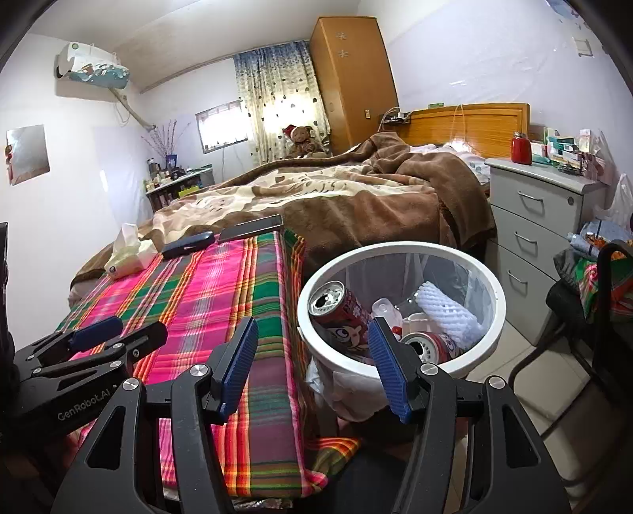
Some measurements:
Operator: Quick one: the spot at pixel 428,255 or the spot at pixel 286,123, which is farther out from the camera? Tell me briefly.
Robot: The more distant is the spot at pixel 286,123.
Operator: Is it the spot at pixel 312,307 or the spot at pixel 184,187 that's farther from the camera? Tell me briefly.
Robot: Farther: the spot at pixel 184,187
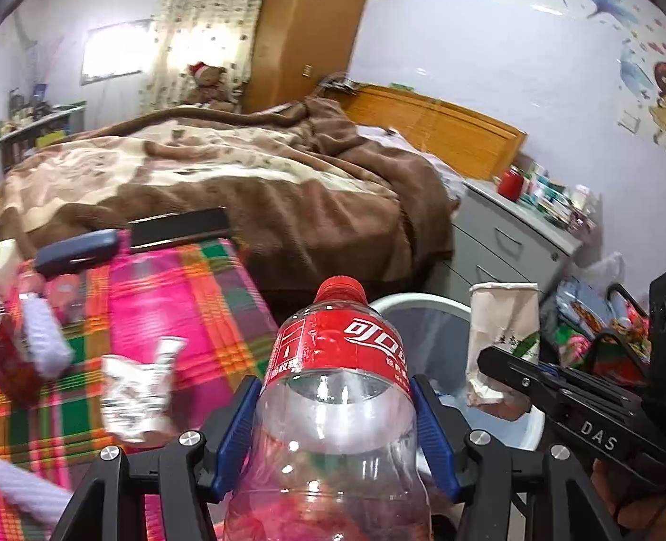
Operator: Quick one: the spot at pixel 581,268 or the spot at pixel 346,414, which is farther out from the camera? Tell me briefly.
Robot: The more distant is the spot at pixel 581,268.
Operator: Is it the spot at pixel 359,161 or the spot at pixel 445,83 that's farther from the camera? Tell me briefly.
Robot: Farther: the spot at pixel 445,83
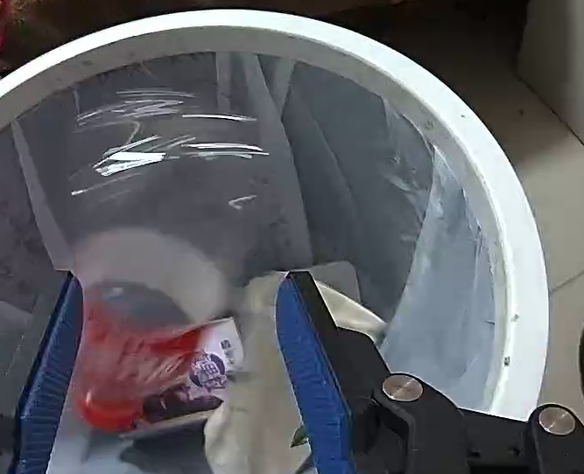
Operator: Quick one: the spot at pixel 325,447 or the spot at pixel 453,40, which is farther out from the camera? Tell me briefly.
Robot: The more distant is the spot at pixel 453,40.
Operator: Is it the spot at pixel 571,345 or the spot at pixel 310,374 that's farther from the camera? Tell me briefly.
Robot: Farther: the spot at pixel 571,345
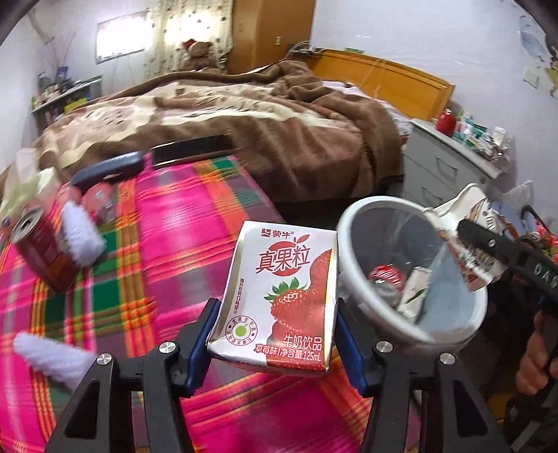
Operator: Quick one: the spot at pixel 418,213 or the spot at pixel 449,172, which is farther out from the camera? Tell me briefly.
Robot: The more distant is the spot at pixel 449,172.
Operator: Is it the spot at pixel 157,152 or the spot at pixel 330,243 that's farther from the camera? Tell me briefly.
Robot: Farther: the spot at pixel 157,152
